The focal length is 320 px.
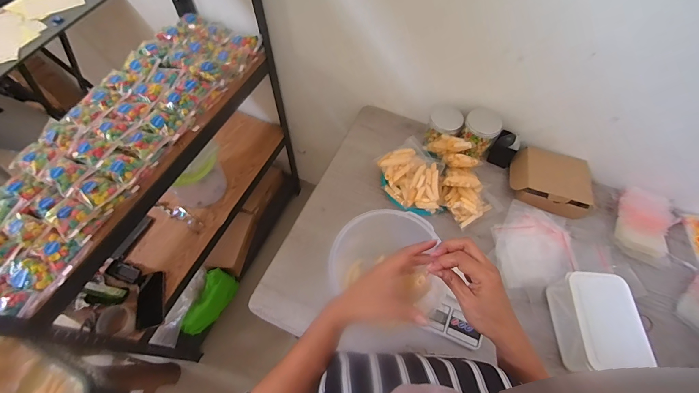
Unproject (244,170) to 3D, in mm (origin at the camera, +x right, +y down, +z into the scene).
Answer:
(-381, -93, 1170)

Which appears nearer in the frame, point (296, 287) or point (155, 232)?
point (296, 287)

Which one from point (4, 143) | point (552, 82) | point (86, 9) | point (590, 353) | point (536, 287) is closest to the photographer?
point (590, 353)

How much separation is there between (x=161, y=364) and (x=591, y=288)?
4.661 feet

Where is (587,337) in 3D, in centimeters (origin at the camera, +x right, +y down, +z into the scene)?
(45.3, 26.9, 61.1)

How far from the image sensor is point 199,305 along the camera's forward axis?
4.040 ft

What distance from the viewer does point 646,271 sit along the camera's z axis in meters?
0.764

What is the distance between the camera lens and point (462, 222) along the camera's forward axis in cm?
79.9

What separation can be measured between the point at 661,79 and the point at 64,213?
1214 mm

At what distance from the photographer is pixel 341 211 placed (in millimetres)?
843

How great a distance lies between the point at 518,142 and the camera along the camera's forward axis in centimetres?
86.2

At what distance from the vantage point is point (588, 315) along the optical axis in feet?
2.046

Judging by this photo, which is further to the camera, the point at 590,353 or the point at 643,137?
the point at 643,137

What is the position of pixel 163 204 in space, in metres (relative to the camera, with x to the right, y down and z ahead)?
(-0.666, 0.029, 1.148)

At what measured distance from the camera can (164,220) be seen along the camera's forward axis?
111.4 cm

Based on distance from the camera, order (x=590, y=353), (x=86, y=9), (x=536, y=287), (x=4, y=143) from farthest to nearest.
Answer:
(x=4, y=143), (x=86, y=9), (x=536, y=287), (x=590, y=353)

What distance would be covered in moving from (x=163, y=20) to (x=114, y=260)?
0.876 meters

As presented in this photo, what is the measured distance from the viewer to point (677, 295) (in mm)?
737

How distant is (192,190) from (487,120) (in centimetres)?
97.6

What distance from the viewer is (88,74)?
1.430 metres

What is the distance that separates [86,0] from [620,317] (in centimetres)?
170.2

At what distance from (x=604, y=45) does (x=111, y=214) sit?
110.2cm

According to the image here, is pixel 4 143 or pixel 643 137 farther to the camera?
pixel 4 143
